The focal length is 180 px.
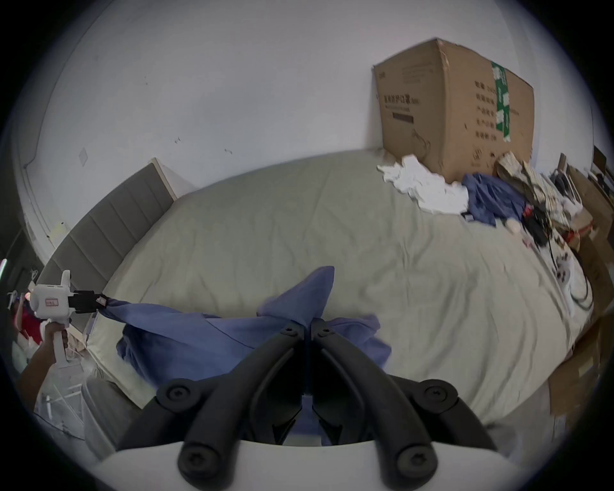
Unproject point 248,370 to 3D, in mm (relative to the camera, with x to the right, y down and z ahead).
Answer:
(-23, 49, 59)

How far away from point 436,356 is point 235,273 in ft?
1.380

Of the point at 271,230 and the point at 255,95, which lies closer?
the point at 271,230

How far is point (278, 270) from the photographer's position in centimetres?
37.8

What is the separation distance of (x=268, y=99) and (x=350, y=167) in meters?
0.610

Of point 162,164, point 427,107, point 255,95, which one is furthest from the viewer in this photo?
point 162,164

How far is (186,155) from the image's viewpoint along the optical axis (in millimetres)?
961

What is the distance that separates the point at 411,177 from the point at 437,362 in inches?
20.50

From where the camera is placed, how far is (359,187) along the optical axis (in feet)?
1.878

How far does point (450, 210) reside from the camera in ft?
1.265

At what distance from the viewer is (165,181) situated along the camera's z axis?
3.448 feet

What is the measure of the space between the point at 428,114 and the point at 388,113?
0.395 metres

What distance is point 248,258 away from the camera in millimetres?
428

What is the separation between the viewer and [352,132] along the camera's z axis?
893 mm

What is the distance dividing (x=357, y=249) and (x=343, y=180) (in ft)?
1.205

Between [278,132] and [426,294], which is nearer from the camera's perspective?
[426,294]

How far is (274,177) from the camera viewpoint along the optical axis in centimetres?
82.5

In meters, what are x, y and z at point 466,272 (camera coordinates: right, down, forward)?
(0.313, 0.051, 0.264)

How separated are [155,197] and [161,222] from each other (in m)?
0.274

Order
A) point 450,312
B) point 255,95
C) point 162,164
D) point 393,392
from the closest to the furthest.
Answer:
point 393,392 < point 450,312 < point 255,95 < point 162,164

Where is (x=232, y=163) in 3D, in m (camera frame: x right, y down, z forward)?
(-0.475, -0.533, 1.028)

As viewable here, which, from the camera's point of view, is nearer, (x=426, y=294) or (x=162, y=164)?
(x=426, y=294)

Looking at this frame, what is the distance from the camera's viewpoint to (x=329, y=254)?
1.242 feet
